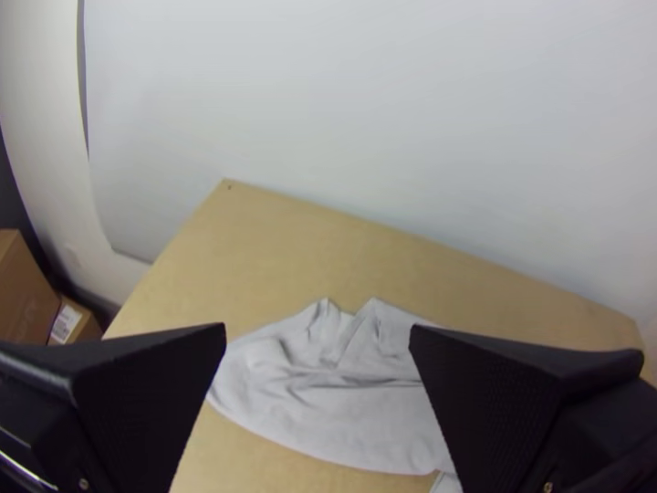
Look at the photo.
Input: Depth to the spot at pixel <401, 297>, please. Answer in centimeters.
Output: Around 47.4 centimetres.
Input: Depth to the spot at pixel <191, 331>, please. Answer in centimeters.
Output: Around 8.0 centimetres.
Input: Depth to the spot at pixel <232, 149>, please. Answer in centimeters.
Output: Around 55.9 centimetres.
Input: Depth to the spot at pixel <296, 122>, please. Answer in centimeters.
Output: Around 51.3 centimetres.
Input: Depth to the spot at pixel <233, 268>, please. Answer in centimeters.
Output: Around 43.7 centimetres.
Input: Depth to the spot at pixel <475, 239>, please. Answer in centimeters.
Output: Around 61.1 centimetres.
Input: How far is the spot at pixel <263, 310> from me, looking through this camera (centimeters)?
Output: The camera is 40.0 centimetres from the spot at pixel <263, 310>.
